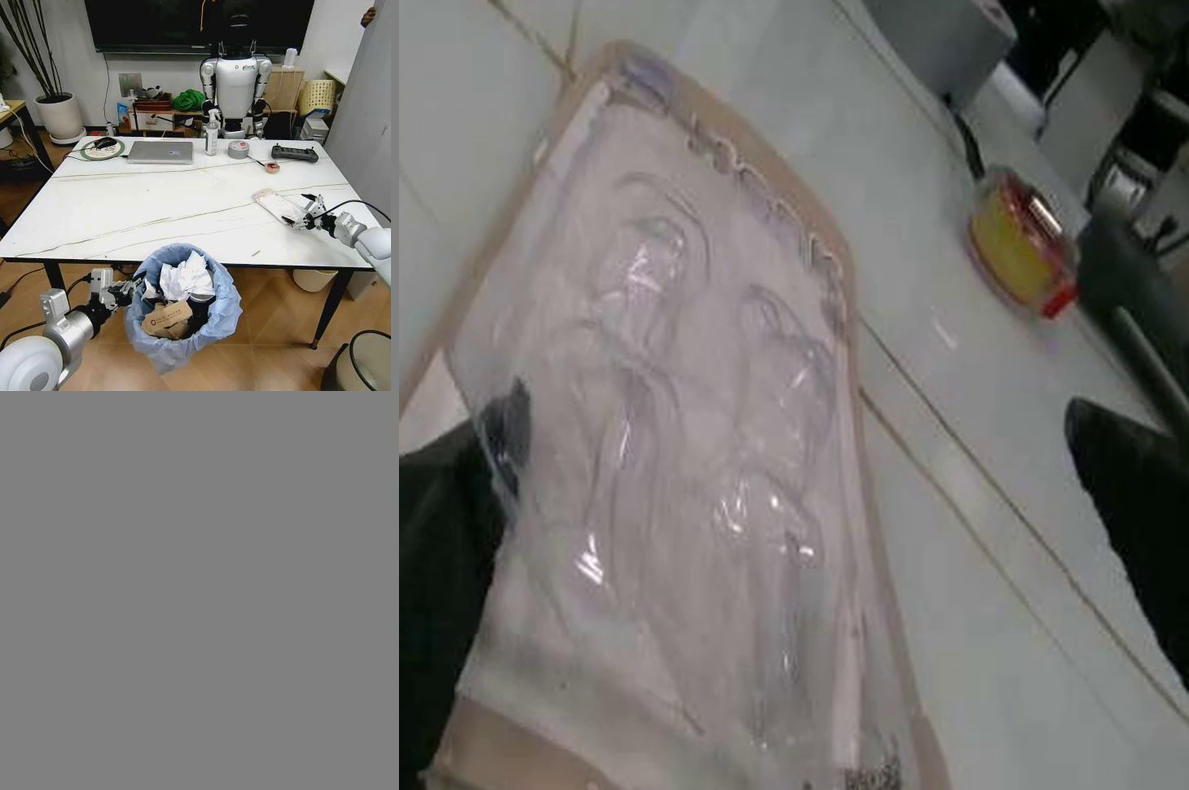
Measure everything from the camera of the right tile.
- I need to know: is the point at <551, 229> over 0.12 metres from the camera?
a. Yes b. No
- a. Yes
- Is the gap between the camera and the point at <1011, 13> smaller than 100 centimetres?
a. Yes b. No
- a. Yes
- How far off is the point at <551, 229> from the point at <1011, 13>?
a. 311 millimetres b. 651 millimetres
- b. 651 millimetres
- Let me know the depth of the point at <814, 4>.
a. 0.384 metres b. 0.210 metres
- a. 0.384 metres
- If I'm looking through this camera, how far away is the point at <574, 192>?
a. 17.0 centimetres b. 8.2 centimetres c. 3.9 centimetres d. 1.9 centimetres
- a. 17.0 centimetres
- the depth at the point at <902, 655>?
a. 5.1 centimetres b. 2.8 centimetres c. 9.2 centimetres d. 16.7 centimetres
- d. 16.7 centimetres
